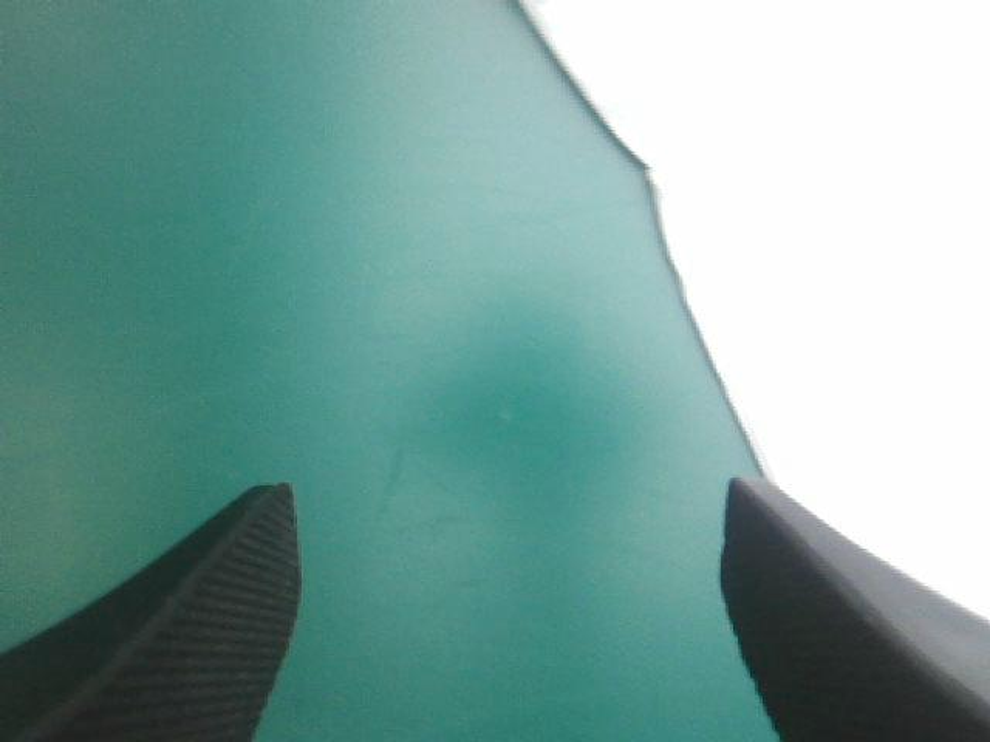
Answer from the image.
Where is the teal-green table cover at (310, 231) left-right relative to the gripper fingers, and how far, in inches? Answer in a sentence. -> The left/right gap between the gripper fingers and the teal-green table cover at (310, 231) measures 2.4 in to the left.
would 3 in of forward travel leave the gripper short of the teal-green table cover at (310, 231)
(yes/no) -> yes
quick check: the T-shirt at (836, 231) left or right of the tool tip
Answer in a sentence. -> In this image, the T-shirt at (836, 231) sits on the gripper's right.
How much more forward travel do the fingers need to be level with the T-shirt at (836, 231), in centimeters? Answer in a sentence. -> Along the tool axis, the T-shirt at (836, 231) sits beyond the tool tip by 13.2 cm.
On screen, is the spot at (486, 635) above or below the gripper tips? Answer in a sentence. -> In the camera image, the spot at (486, 635) is below the gripper tips.
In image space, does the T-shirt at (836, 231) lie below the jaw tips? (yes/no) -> No.
